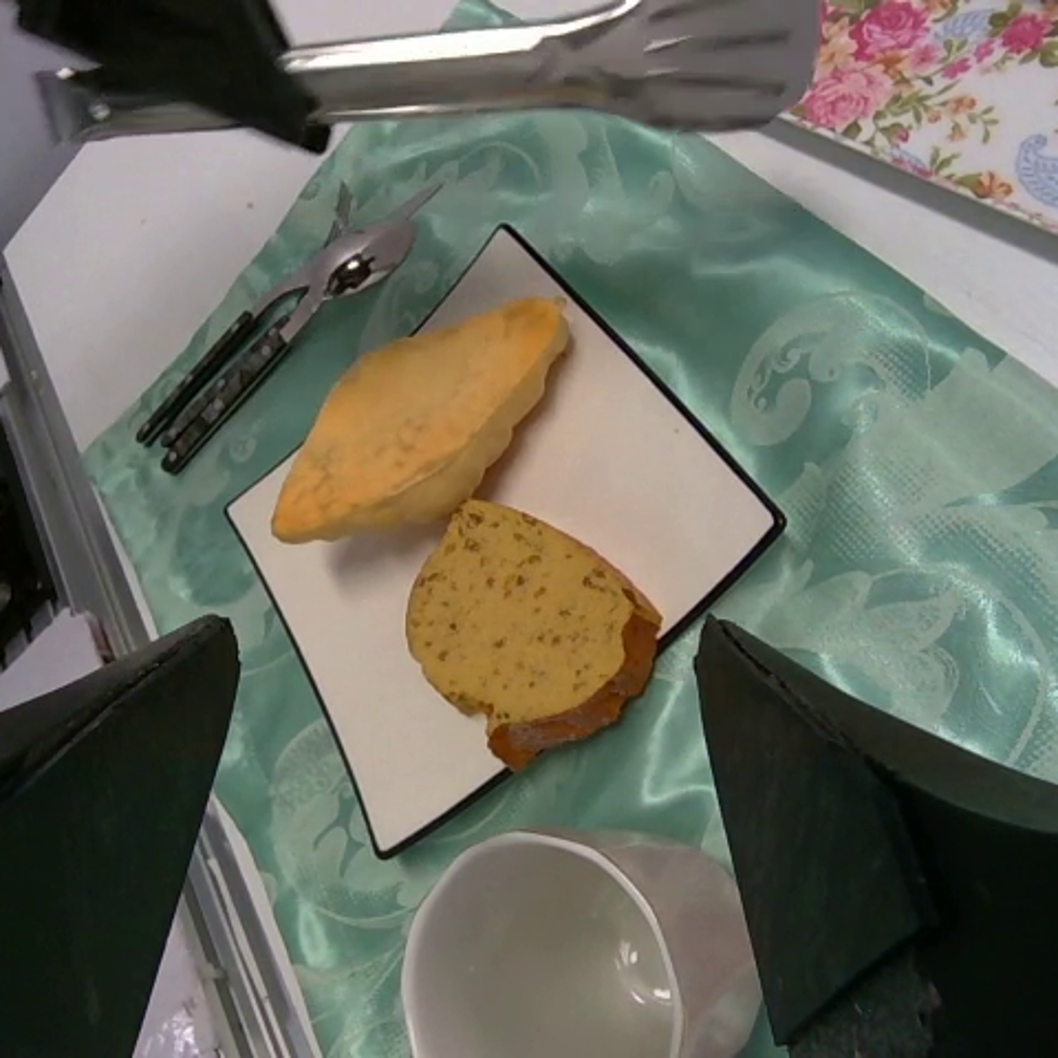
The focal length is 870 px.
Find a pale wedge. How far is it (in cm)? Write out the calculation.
Location: (426, 415)
Edges: (349, 370), (487, 468)
Size in the image = sqrt((487 - 349)^2 + (468 - 370)^2) = 169 px
True size ≈ 7.8 cm
Depth = focal length * true size / size in the image = 870 * 7.8 / 169 = 40.2 cm
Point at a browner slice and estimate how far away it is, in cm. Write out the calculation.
Location: (525, 629)
Edges: (448, 702), (596, 554)
Size in the image = sqrt((596 - 448)^2 + (702 - 554)^2) = 209 px
True size ≈ 8.5 cm
Depth = focal length * true size / size in the image = 870 * 8.5 / 209 = 35.4 cm
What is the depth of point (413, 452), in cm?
37.1
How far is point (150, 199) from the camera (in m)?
0.650
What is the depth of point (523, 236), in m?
0.414
